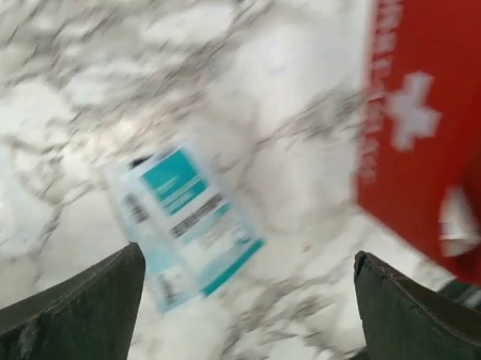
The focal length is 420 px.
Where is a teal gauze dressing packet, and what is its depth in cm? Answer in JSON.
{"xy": [195, 236], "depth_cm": 28.2}
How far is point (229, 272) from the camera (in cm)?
29.4
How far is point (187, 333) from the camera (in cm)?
28.2
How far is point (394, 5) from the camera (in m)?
0.196
